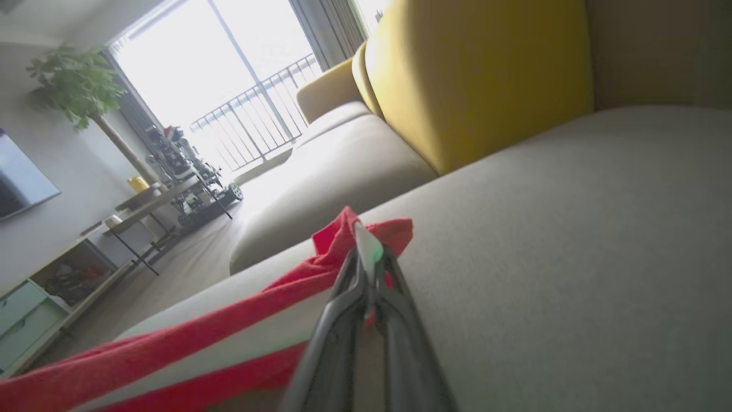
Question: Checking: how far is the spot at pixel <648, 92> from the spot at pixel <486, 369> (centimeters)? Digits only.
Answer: 47.1

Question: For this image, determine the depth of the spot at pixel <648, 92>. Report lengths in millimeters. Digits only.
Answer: 387

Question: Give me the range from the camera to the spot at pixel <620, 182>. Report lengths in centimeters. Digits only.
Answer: 25.8

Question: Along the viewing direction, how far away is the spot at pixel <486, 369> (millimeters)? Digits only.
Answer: 178

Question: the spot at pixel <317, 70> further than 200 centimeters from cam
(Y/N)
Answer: Y

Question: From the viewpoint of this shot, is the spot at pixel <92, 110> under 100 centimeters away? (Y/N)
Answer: N

